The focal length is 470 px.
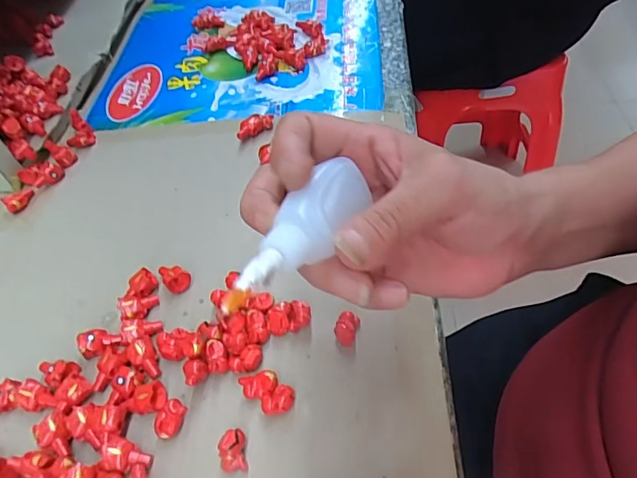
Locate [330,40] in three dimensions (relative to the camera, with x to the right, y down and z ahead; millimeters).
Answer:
(13, -209, 493)

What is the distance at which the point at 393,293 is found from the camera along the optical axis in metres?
0.192

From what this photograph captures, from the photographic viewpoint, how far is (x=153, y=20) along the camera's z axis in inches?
22.60

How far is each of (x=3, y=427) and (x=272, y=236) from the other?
228 millimetres

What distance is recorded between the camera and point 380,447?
0.248m

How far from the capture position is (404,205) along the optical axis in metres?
0.182

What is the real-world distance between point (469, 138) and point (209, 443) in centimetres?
128.3

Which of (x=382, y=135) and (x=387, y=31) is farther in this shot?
(x=387, y=31)

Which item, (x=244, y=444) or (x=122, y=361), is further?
(x=122, y=361)

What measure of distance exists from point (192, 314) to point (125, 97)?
28.8 cm

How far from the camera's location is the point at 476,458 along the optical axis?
36.3 cm

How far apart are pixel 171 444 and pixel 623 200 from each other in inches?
11.30

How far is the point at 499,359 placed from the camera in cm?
36.4

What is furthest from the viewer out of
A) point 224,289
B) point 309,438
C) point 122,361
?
point 224,289

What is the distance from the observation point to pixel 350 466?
0.240 meters

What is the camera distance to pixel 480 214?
0.189 meters

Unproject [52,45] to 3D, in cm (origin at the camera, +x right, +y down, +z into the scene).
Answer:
(-30.2, -21.9, 53.0)

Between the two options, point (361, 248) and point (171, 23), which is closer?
point (361, 248)

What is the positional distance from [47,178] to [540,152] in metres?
1.004

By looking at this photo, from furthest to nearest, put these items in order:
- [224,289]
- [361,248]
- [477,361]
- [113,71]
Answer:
[113,71], [477,361], [224,289], [361,248]

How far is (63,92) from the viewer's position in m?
0.457

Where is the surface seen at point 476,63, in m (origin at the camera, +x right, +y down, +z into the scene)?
(0.286, -0.317, 0.846)

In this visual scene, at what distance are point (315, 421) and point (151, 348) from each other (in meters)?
0.109
